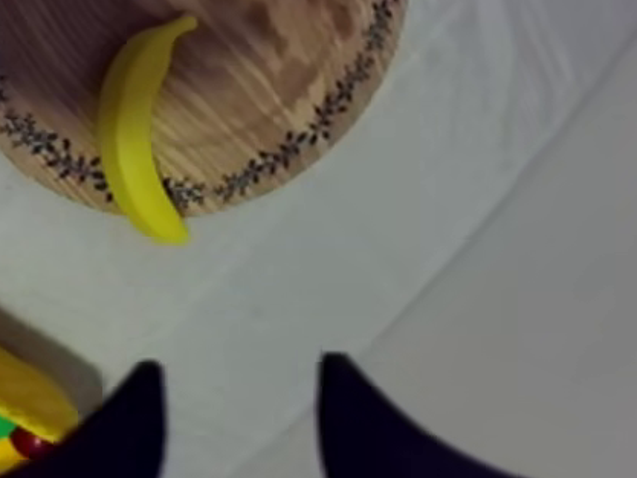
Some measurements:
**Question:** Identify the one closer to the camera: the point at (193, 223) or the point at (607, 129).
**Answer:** point at (193, 223)

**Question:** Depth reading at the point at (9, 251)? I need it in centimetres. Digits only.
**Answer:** 35.3

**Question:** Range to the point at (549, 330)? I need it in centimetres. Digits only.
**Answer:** 50.5

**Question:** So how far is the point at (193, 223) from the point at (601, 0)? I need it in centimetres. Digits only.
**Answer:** 43.4

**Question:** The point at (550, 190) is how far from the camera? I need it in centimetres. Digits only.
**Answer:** 54.9

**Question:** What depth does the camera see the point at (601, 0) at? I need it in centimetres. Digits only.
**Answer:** 49.6

